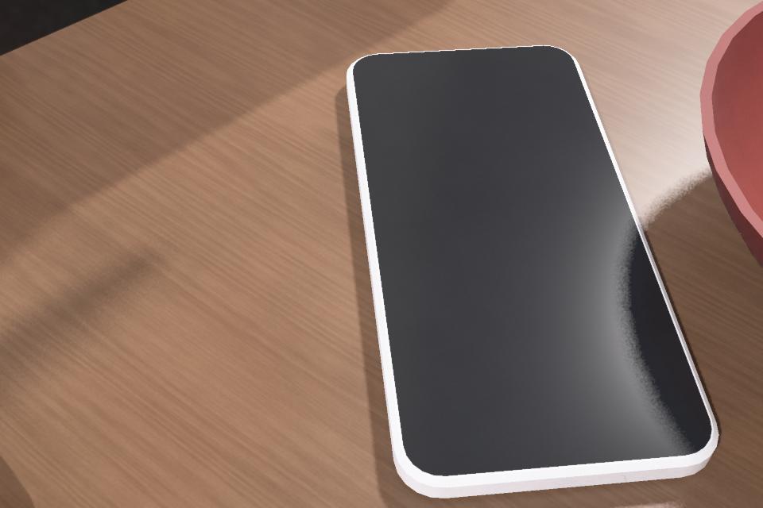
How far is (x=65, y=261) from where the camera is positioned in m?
0.268

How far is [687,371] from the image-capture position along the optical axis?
0.778ft

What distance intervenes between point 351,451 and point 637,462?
66 mm

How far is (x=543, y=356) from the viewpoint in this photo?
239 mm

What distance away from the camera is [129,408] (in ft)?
0.779

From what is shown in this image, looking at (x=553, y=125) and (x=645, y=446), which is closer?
(x=645, y=446)

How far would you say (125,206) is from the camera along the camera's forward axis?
11.13 inches

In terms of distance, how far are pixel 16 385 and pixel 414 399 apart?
9.9cm

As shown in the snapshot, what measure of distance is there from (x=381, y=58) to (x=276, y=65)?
3.7 cm

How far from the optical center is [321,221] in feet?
0.918

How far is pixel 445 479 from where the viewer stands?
0.713ft

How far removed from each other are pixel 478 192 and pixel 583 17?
0.108 meters

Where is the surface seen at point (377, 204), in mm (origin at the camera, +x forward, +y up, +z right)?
(273, 14, -1)

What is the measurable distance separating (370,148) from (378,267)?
1.84 inches

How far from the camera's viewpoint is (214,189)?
0.945ft

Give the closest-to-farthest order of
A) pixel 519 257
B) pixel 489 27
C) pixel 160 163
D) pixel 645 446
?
1. pixel 645 446
2. pixel 519 257
3. pixel 160 163
4. pixel 489 27

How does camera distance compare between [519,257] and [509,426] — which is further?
[519,257]

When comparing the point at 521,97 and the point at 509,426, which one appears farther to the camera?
the point at 521,97

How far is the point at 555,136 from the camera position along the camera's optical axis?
29.3cm

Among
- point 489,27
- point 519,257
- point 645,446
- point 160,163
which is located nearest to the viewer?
point 645,446

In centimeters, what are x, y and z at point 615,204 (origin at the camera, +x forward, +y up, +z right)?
(27.5, 1.4, 6.6)

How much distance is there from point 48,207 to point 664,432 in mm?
180

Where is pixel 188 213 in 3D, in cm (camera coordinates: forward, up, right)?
(28.1, 1.2, -5.6)
